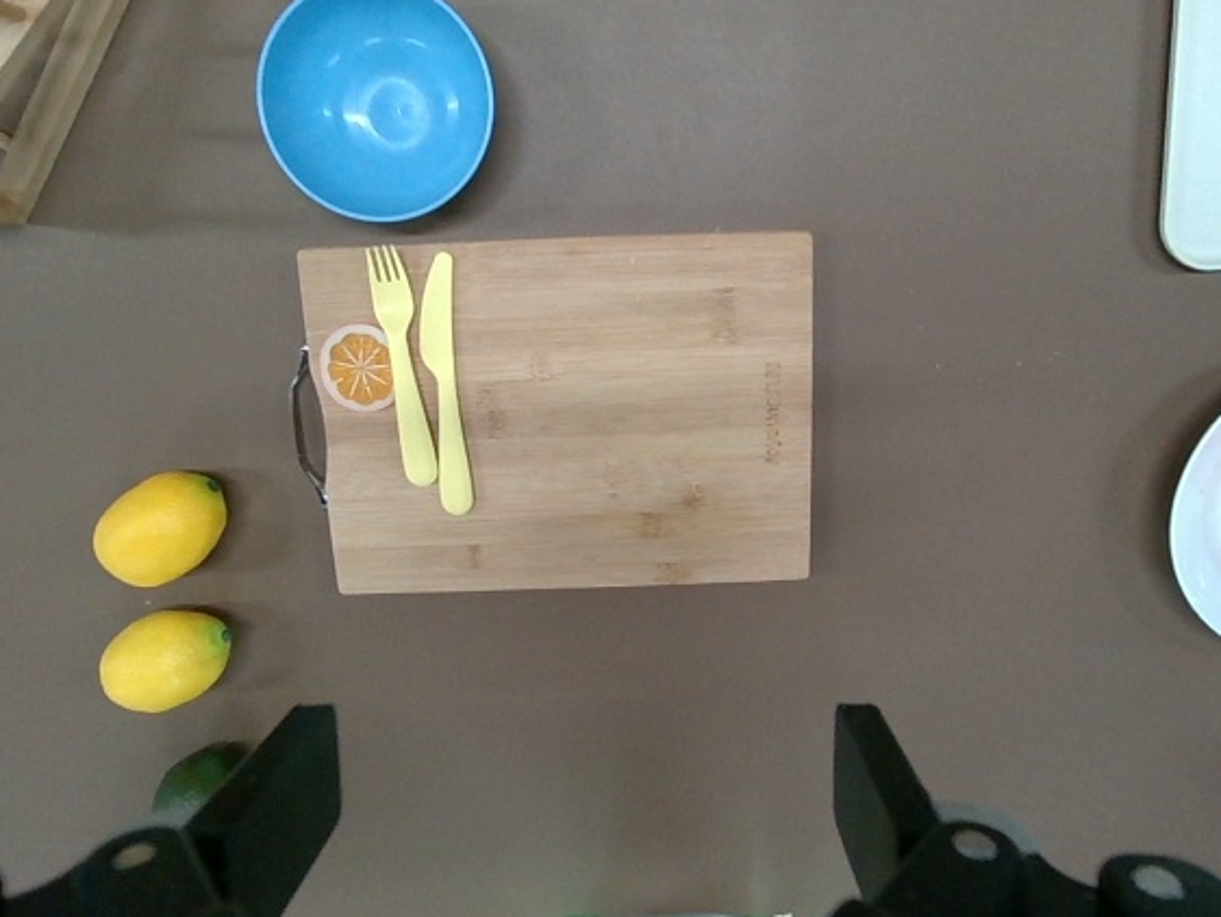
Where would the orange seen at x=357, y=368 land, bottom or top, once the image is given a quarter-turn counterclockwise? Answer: Bottom.
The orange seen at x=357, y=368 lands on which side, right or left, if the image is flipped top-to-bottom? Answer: Left.
